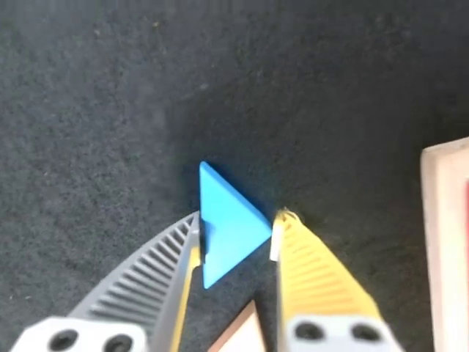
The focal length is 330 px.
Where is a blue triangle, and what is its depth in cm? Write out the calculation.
Location: (226, 227)
Opposite edges: (202, 225), (267, 221)
Apparent size = √((267 - 202)² + (225 - 221)²) = 65 px
True size ≈ 2.1 cm
Distance from the camera = focal length · true size / apparent size = 330 · 2.1 / 65 = 10.7 cm
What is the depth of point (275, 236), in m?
0.109
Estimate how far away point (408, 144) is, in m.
0.097
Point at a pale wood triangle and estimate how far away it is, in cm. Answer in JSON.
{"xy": [240, 332], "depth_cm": 12.1}
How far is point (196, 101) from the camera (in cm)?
9.2
